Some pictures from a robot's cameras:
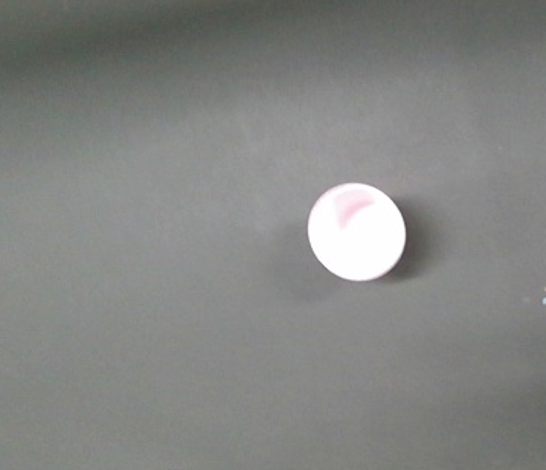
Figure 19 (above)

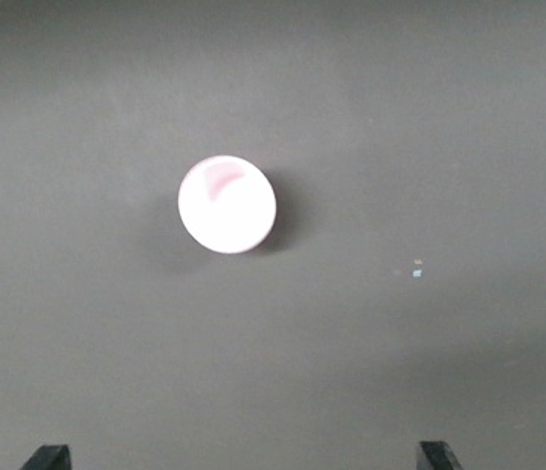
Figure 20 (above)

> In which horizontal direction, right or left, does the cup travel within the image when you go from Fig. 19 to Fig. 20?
left
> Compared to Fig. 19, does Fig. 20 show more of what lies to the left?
no
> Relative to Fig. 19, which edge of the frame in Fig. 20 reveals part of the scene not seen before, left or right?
right
